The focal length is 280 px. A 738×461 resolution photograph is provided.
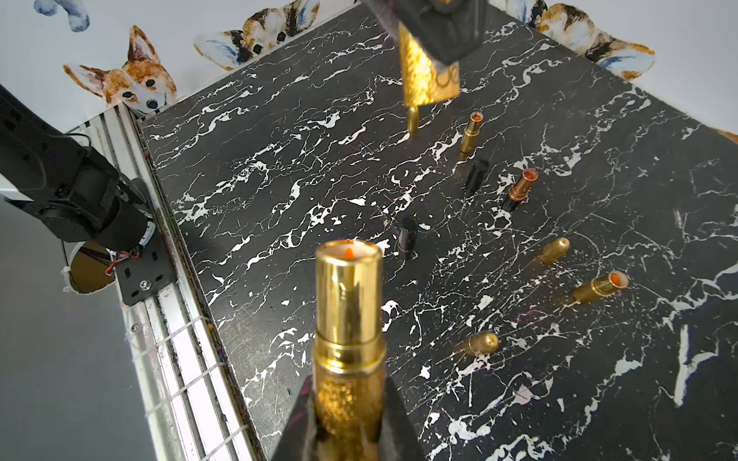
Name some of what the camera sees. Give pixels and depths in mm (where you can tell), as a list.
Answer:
- gold lipstick tube (348, 305)
- cap (427, 76): 91 mm

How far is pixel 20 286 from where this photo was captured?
0.379 metres

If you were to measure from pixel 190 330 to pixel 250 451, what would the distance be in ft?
0.506

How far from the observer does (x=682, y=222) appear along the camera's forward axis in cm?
37.1

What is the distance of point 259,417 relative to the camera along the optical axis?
0.992ft

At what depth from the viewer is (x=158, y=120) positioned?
0.510 m

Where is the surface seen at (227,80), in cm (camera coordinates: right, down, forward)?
(-28.2, -27.8, 54.3)

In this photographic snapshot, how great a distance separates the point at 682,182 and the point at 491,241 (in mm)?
263

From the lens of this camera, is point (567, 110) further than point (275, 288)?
Yes

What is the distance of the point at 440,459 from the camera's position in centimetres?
28.1

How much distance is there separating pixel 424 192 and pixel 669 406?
322mm

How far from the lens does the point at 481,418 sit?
0.294 meters

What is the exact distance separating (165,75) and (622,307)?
32.80 inches

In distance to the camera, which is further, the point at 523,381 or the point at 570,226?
the point at 570,226

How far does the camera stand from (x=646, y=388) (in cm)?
30.0

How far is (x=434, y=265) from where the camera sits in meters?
0.365

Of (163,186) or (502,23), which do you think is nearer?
(163,186)

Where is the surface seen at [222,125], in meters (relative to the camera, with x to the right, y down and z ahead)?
(-0.265, -0.176, 0.491)
